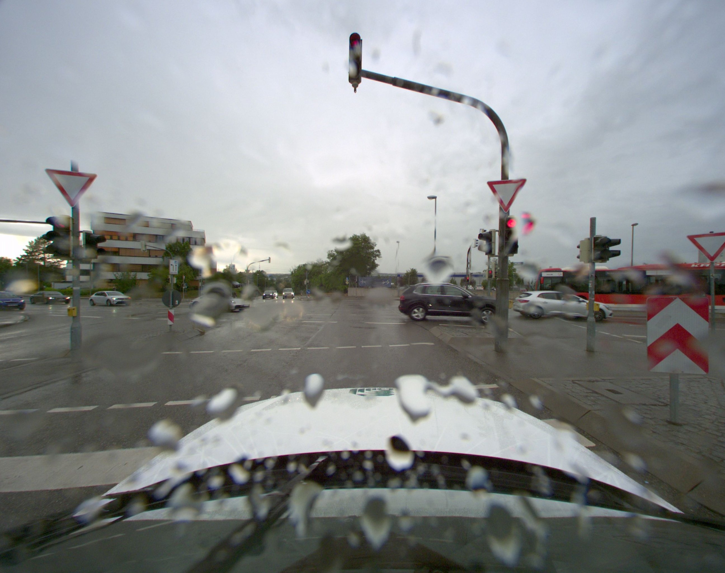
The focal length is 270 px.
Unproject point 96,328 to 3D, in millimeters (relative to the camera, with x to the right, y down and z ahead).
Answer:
(-11708, 1829, 11693)

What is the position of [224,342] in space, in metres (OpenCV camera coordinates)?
(-4.17, 1.65, 7.88)

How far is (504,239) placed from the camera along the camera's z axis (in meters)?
6.13

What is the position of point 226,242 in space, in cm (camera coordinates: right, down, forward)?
(-1974, -593, 3811)

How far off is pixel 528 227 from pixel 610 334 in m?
3.86

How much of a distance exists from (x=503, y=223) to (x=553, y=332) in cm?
553

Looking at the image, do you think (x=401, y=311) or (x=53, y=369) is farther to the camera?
(x=401, y=311)

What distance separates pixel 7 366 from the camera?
565cm

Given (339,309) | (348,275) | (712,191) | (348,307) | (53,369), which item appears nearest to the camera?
(712,191)

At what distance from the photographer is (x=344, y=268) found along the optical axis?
52.3 meters

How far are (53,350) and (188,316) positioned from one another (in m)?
3.08

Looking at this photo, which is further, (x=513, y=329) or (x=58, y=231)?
(x=513, y=329)

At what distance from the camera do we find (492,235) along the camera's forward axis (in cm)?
629

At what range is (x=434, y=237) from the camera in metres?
19.6

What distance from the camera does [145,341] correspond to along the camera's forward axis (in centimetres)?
845

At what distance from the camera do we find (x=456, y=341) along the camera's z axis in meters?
7.26

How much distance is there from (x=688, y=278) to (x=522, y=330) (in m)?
17.1

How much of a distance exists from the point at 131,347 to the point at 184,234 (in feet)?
214

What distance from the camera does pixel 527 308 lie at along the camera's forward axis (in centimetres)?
1398

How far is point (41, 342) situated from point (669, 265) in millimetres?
31130

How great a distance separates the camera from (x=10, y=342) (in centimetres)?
873

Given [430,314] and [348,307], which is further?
[348,307]

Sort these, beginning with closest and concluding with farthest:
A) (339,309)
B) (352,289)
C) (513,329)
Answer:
(513,329) < (339,309) < (352,289)
